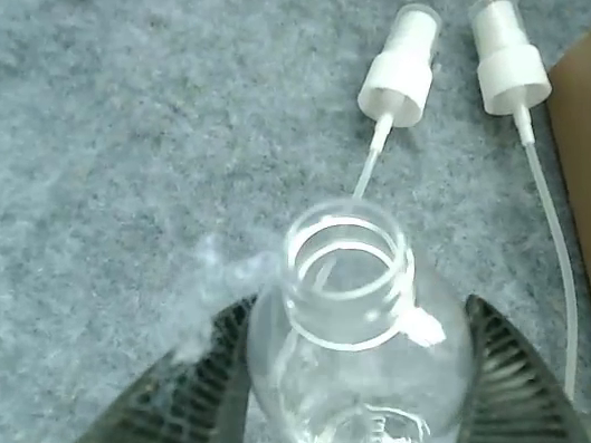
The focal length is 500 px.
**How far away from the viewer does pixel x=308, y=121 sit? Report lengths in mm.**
180 mm

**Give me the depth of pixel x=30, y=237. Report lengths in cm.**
16.4 cm

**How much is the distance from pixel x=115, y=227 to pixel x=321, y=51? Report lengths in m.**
0.096 m

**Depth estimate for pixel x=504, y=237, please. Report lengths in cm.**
17.9 cm

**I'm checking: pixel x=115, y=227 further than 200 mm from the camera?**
no

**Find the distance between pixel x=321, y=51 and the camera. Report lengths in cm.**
18.6 cm

